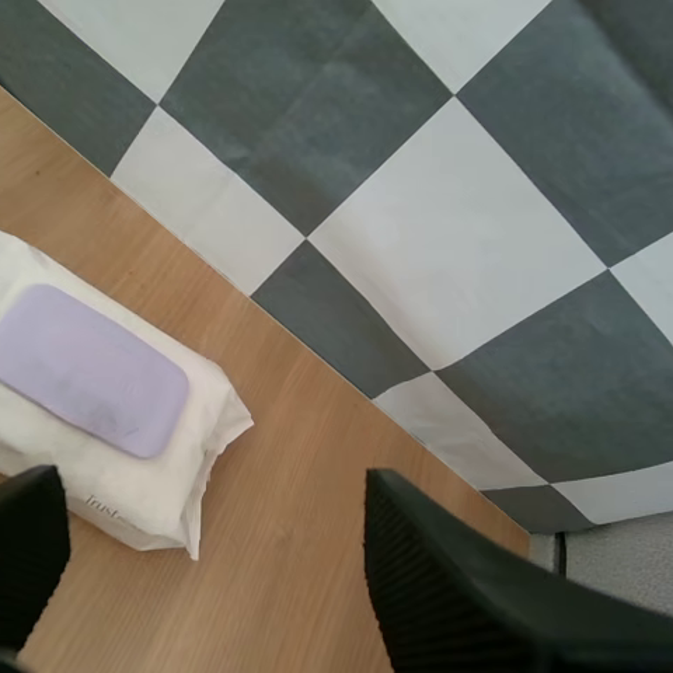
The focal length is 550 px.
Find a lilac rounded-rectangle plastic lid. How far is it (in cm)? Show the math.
Pixel: (53, 349)
Endpoints: (1, 318), (176, 423)
Apparent size = √((176 − 1)² + (423 − 318)²) = 204 px
Real size ≈ 11.1 cm
Depth = focal length × real size / apparent size = 550 × 11.1 / 204 = 29.9 cm
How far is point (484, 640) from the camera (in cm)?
6.4
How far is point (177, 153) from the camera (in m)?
0.437
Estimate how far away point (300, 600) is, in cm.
39.9
